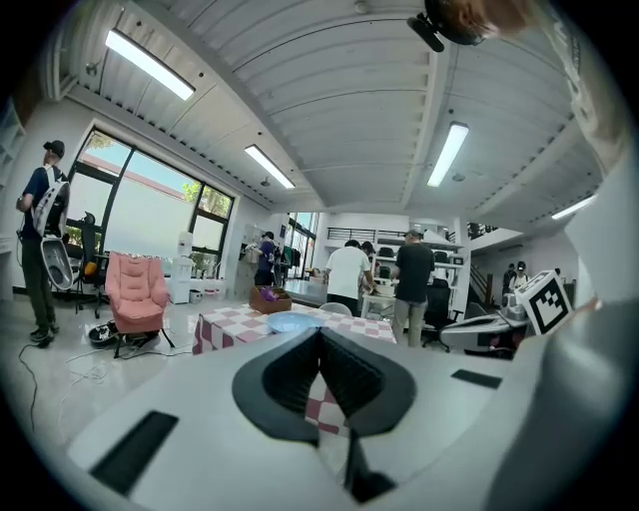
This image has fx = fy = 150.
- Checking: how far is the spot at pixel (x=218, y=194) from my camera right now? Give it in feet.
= 10.4
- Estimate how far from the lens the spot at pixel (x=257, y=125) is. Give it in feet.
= 4.8
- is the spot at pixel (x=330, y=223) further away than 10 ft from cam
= yes
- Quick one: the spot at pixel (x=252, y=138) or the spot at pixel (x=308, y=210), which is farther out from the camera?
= spot at pixel (x=308, y=210)
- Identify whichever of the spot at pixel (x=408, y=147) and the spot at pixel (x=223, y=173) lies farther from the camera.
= spot at pixel (x=223, y=173)
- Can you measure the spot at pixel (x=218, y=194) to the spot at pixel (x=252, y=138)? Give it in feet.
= 6.4
